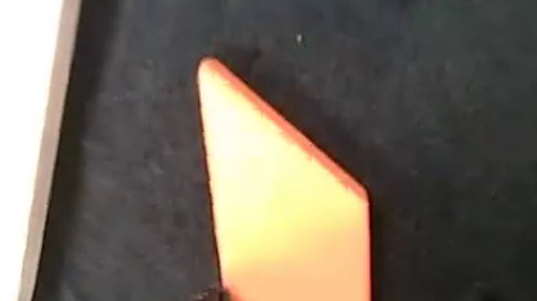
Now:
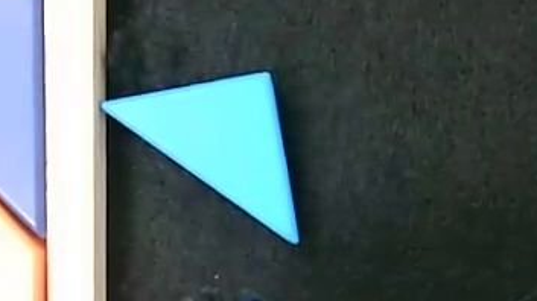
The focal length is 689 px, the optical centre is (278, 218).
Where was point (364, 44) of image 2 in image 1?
out of view
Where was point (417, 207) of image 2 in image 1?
out of view
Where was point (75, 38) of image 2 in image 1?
out of view
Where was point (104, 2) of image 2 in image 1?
out of view
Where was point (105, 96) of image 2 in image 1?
out of view
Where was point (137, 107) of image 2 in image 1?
out of view
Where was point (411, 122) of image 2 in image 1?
out of view
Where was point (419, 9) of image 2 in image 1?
out of view
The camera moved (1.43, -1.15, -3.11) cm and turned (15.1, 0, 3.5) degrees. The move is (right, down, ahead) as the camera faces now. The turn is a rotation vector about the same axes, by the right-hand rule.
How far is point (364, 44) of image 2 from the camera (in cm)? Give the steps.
Same point in image 1: out of view, so can't triangulate
Depth by eye ≈ 14.1 cm
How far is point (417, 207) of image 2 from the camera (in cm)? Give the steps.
Same point in image 1: out of view, so can't triangulate
Depth by eye ≈ 14.4 cm
